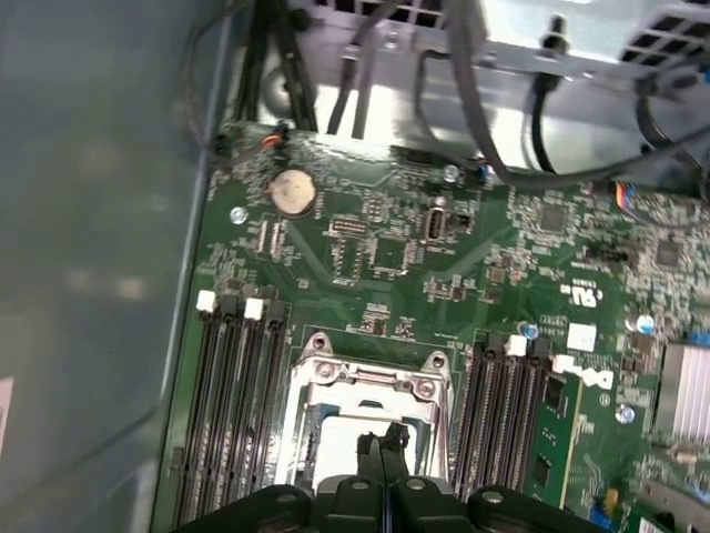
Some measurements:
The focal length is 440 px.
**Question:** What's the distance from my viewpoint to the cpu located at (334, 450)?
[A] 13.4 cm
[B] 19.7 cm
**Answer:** B

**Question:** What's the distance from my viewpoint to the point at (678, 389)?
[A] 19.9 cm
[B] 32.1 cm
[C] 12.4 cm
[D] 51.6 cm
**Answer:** A

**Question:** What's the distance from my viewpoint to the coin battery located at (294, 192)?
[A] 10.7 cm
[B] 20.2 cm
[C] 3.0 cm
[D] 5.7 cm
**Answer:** B

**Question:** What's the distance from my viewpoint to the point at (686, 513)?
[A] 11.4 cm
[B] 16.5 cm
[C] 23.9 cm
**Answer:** B

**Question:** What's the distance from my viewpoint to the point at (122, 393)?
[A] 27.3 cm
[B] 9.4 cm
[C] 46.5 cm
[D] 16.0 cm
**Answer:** D

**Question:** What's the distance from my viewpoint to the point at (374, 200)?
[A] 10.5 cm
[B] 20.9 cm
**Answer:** B

